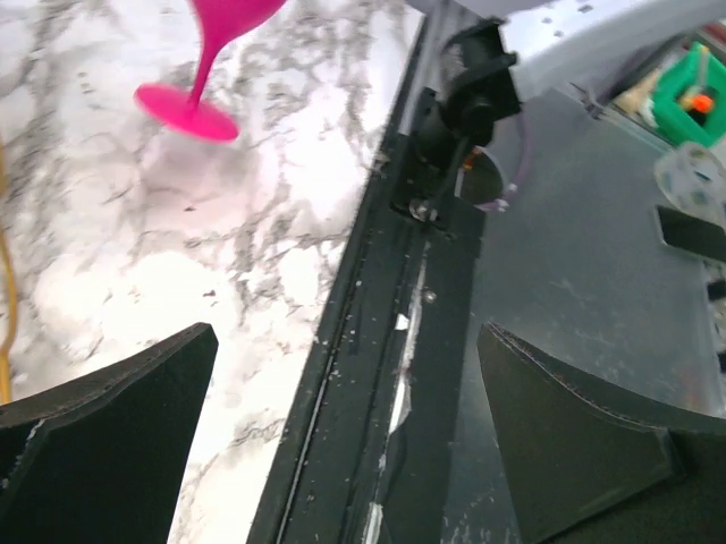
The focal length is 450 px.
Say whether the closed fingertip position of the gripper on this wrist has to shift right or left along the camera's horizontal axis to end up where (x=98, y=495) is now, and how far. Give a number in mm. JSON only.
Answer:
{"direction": "left", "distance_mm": 45}

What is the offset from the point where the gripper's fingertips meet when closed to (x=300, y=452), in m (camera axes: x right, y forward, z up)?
(-0.044, 0.191, -0.116)

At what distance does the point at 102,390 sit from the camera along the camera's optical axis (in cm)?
8.9

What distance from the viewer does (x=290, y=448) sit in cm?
33.8

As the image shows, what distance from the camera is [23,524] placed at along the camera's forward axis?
67mm

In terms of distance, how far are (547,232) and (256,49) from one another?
15.81 inches

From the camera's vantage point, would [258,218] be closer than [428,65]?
Yes

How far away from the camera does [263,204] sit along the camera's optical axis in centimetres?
41.1

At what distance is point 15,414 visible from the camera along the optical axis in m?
0.075

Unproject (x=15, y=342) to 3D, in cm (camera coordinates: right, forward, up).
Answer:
(-23.5, 29.4, -4.4)

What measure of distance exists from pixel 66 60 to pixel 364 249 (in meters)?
0.314

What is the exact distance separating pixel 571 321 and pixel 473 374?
6.35 inches

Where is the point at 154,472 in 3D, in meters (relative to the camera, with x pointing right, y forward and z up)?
(-0.051, 0.107, -0.047)

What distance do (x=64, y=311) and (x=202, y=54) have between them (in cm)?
20.5

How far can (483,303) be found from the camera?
0.466 meters

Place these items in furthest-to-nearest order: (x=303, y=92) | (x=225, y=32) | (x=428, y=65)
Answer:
(x=428, y=65) → (x=303, y=92) → (x=225, y=32)

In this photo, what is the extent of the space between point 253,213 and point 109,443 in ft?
1.089

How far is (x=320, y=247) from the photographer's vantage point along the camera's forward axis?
0.417m

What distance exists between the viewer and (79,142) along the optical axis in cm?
36.4

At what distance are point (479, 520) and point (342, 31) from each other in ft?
1.832

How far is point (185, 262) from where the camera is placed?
1.183ft

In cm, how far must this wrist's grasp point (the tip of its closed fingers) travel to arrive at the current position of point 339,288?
26.1

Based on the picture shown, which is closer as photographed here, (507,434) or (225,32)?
(507,434)

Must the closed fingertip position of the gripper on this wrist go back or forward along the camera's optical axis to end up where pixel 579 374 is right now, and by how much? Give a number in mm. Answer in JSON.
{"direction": "back", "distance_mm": 51}

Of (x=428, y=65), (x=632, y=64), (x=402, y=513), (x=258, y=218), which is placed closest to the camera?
(x=402, y=513)

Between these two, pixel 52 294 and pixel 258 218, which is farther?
pixel 258 218

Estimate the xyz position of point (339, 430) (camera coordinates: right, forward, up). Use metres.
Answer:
(-0.022, 0.358, -0.123)
